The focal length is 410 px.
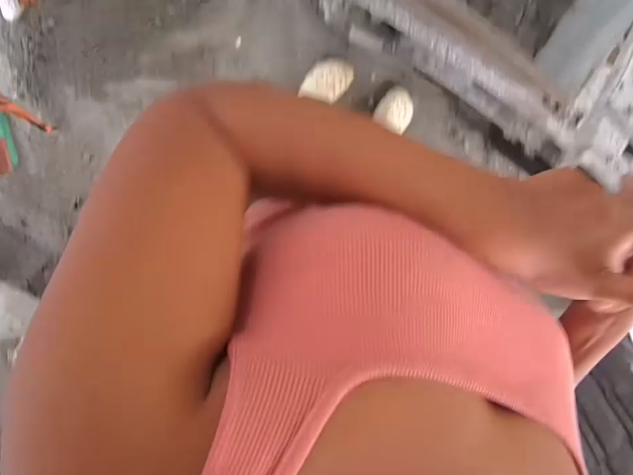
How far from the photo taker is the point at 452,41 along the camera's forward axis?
416 mm

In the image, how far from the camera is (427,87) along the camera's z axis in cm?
122.7

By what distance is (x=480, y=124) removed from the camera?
1255 mm

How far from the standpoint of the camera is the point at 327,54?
1150mm

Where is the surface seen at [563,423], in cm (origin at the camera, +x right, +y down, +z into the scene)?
(15.7, 12.5, 21.5)

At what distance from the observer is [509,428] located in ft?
0.59

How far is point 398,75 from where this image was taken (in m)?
1.20

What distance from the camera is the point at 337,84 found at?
3.843 ft

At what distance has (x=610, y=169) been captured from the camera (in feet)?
1.60

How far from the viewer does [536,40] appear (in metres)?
0.41
